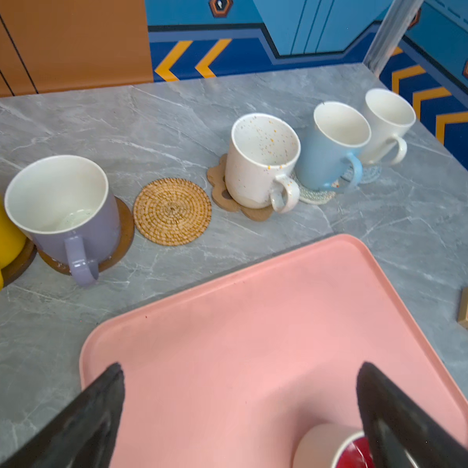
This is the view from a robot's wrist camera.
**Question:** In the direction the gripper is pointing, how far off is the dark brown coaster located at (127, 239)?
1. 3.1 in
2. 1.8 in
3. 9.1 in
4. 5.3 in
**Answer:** 3

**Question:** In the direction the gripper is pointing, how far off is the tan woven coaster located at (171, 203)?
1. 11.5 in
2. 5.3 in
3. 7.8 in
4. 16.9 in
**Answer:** 1

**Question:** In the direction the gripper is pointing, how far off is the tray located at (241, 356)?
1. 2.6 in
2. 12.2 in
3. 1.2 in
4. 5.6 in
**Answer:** 4

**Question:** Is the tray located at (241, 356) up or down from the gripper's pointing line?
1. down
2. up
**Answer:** 1

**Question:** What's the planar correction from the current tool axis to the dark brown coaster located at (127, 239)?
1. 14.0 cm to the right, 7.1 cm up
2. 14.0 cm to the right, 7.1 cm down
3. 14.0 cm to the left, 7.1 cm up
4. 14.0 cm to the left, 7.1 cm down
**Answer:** 4

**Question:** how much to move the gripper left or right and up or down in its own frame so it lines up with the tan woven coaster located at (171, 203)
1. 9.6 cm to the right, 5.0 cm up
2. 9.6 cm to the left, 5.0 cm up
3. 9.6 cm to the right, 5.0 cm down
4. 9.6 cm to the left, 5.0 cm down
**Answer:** 4

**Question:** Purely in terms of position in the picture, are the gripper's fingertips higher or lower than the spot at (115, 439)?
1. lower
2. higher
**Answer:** 2

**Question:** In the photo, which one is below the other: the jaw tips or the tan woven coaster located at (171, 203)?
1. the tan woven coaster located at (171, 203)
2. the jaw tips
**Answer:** 2

